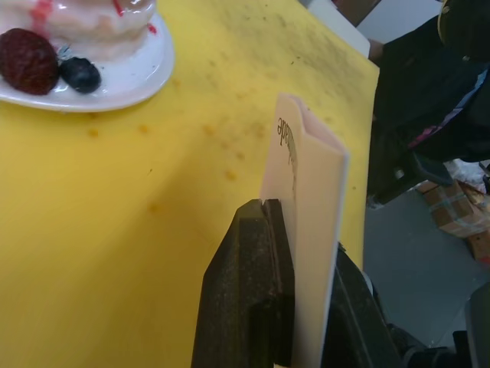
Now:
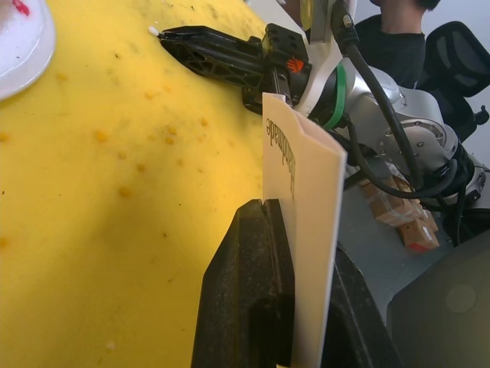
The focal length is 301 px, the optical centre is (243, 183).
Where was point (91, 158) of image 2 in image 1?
[204, 146]
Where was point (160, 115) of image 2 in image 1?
[250, 112]
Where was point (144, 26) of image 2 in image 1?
[230, 37]
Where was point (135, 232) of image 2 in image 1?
hidden
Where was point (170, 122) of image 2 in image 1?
[258, 118]
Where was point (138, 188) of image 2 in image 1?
[240, 173]
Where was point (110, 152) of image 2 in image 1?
[217, 142]
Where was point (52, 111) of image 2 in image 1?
[173, 109]
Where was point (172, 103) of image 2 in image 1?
[258, 102]
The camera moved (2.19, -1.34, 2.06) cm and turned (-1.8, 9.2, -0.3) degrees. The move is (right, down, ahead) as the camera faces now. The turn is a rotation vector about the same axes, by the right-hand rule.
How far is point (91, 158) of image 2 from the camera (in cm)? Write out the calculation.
In image 1: (204, 146)
Lens distortion: small
Corrected for the turn = (204, 146) rotated by (1.8, -9.2, 0.3) degrees = (153, 135)
Shift in x = 153 - 91 = 62 px
Pixels from centre = 153 - 243 = -90 px
Depth = (focal length * move right - pixels from centre * move ahead) / shift = (301 * 2.19 - (-90) * 2.06) / 62 = (659.19 - (-185.4)) / 62 = 844.59 / 62 = 13.6 cm
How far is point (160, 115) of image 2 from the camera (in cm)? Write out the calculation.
In image 1: (250, 112)
Lens distortion: small
Corrected for the turn = (250, 112) rotated by (1.8, -9.2, 0.3) degrees = (202, 101)
Shift in x = 202 - 160 = 42 px
Pixels from centre = 202 - 243 = -41 px
Depth = (focal length * move right - pixels from centre * move ahead) / shift = (301 * 2.19 - (-41) * 2.06) / 42 = (659.19 - (-84.46)) / 42 = 743.65 / 42 = 17.7 cm
